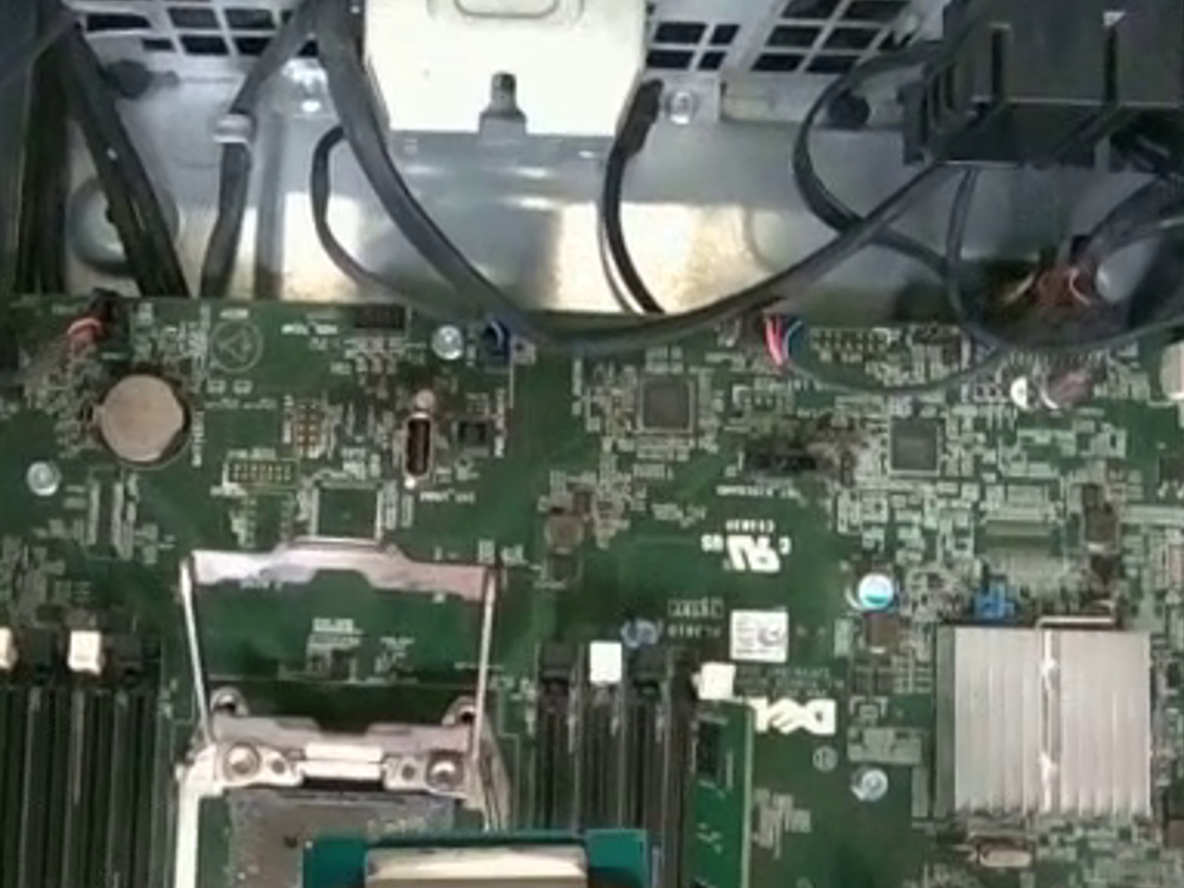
the silver heatsink at (1046, 706) grasp width (cm) ... 5
